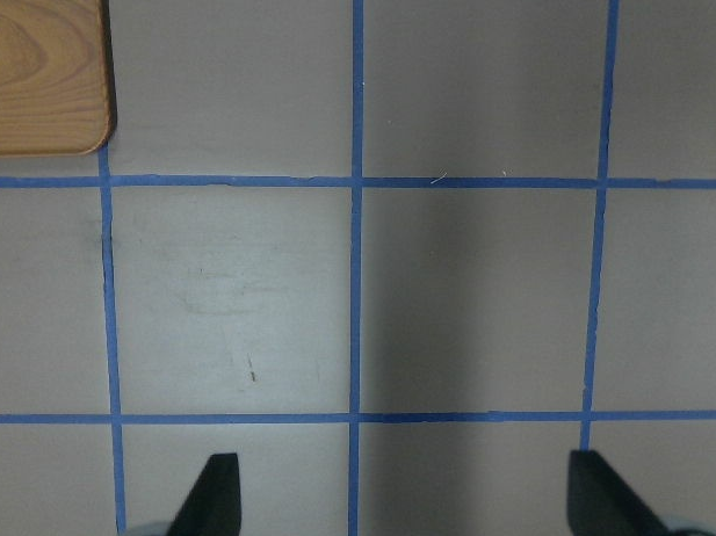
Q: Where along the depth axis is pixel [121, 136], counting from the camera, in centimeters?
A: 51.0
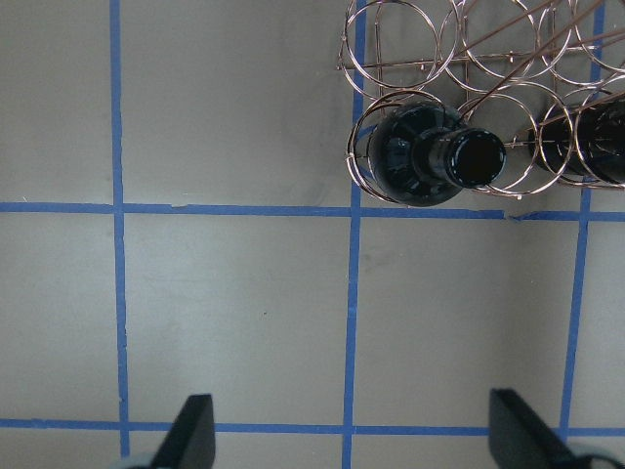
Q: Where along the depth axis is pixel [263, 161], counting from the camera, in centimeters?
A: 46.1
